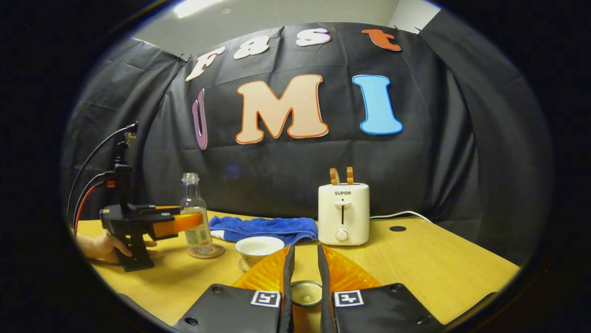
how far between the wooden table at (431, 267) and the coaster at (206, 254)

Around 44.6 cm.

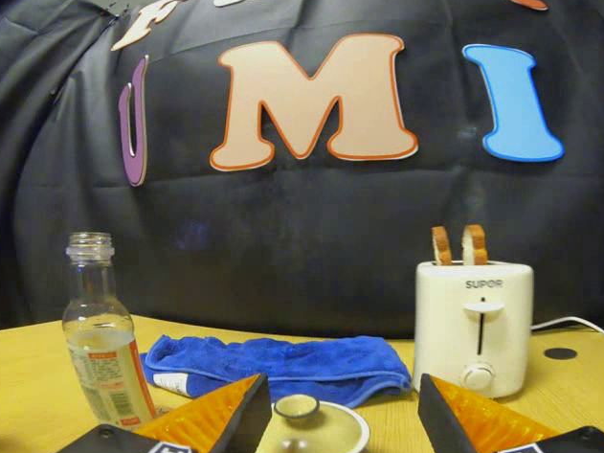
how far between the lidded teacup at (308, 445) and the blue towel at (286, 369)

Around 18.6 cm.

